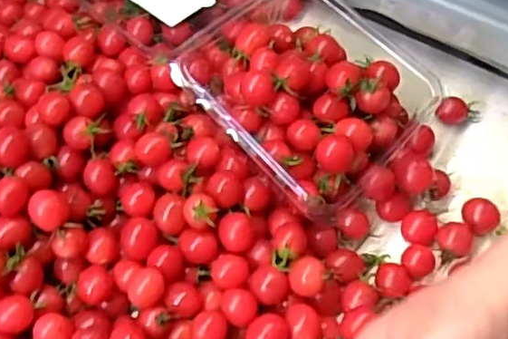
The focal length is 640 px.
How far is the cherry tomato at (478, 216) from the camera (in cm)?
53.2
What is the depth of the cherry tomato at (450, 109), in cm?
58.0
